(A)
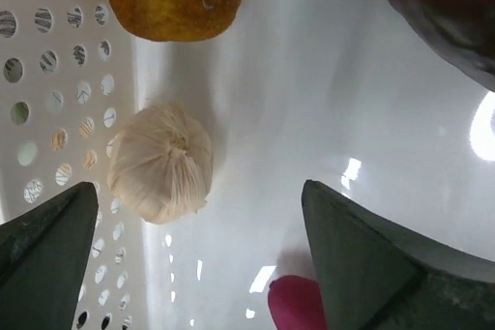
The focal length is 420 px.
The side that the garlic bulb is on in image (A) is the left.
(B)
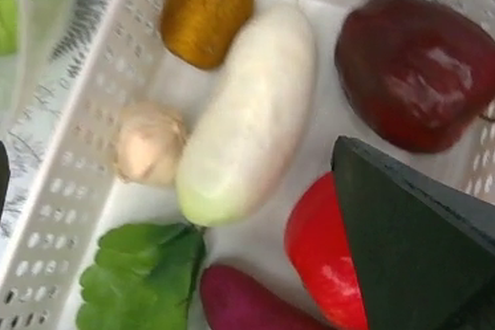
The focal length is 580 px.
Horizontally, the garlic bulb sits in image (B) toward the left.
